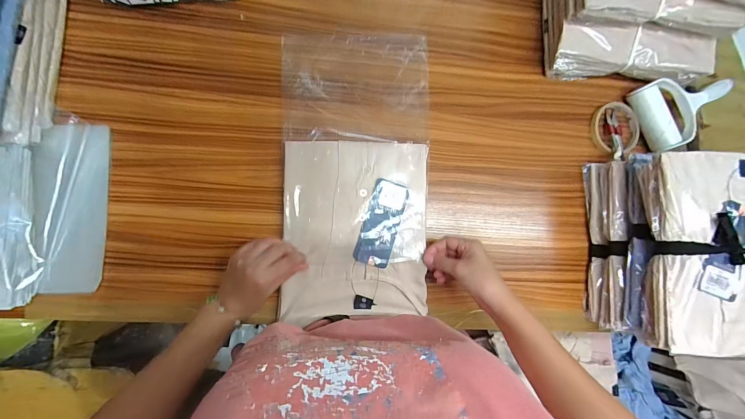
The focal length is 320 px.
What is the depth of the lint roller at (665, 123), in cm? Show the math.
Opposite edges: (626, 95), (726, 95)
Physical span ≈ 16.6 cm
Span in the image = 726 − 626 = 100 px
Distance from the camera = focal length × physical span / span in the image = 320 × 16.6 / 100 = 53.1 cm
